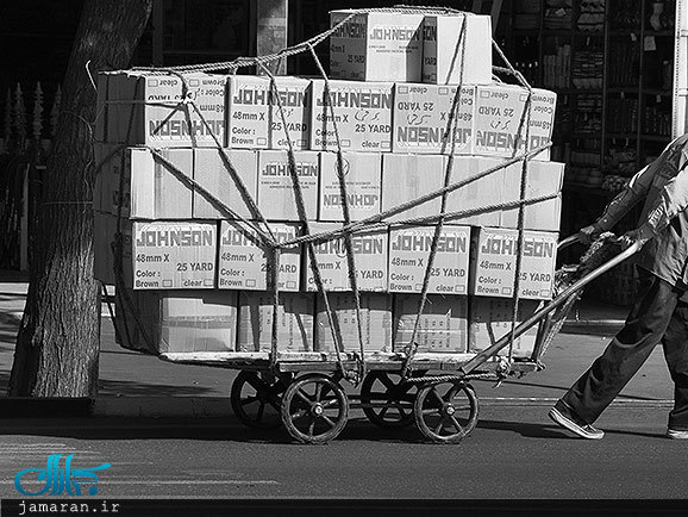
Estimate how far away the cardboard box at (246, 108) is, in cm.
1615.1
